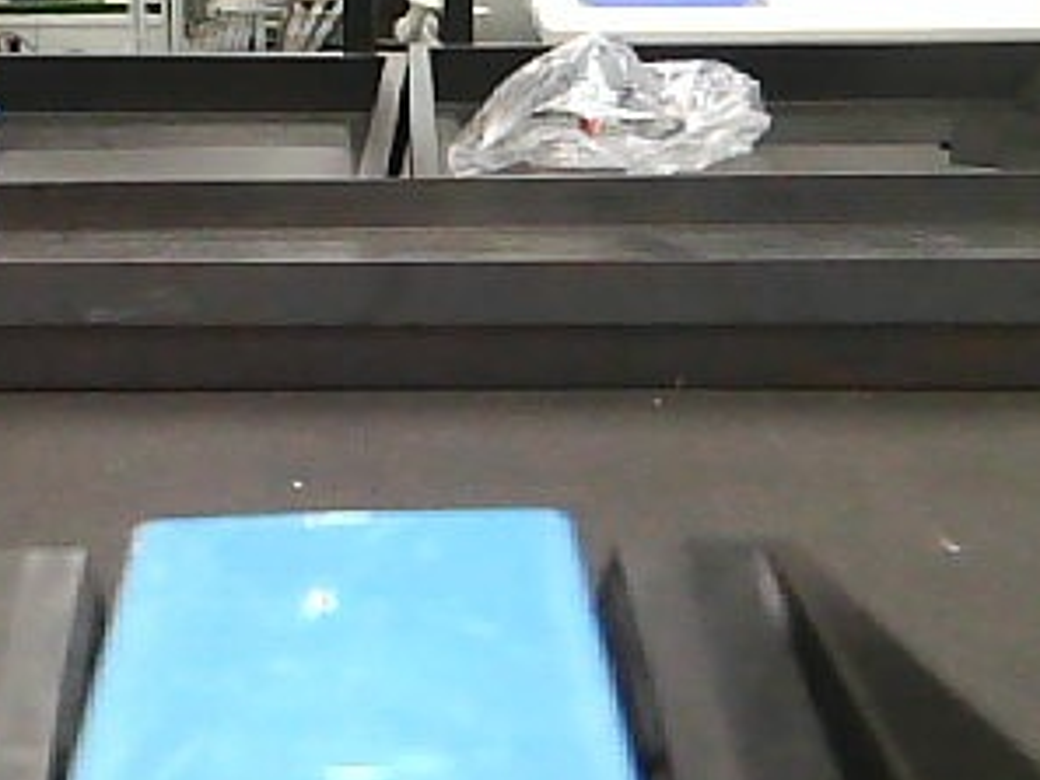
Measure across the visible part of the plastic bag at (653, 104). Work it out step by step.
Real size ≈ 25.7 cm
Edge pixels: (484, 104), (761, 104)
Apparent size = 761 - 484 = 277 px
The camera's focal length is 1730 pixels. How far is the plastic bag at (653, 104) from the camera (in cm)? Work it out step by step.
Depth = focal length * real size / apparent size = 1730 * 25.7 / 277 = 160.5 cm
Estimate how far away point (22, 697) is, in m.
0.093
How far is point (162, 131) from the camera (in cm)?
176.9
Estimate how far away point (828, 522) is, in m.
0.795
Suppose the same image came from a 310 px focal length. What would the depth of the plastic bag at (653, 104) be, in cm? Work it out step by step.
Depth = focal length * real size / apparent size = 310 * 25.7 / 277 = 28.8 cm
